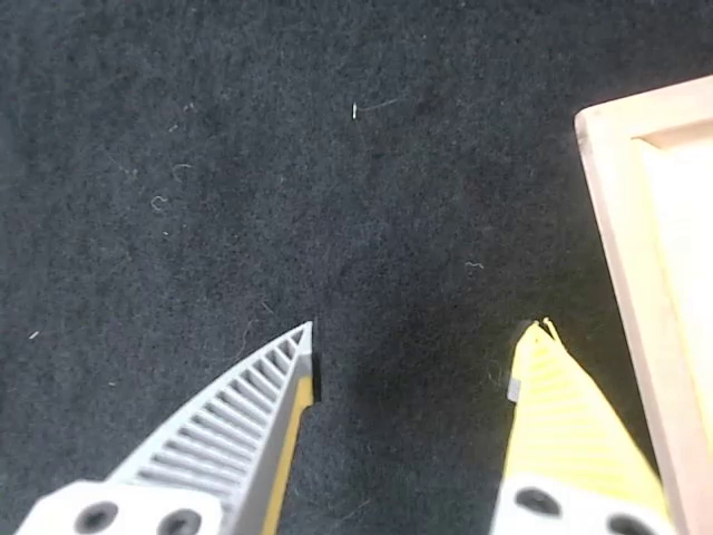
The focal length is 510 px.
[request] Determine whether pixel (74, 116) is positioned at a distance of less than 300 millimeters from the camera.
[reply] Yes.
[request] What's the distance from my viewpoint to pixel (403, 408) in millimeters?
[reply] About 140 millimeters.
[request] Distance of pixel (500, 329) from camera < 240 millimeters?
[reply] Yes.
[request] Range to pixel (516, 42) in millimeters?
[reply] About 137 millimeters.
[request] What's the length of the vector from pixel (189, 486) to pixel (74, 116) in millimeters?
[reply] About 122 millimeters.
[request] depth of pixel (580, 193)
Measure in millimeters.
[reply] About 135 millimeters.
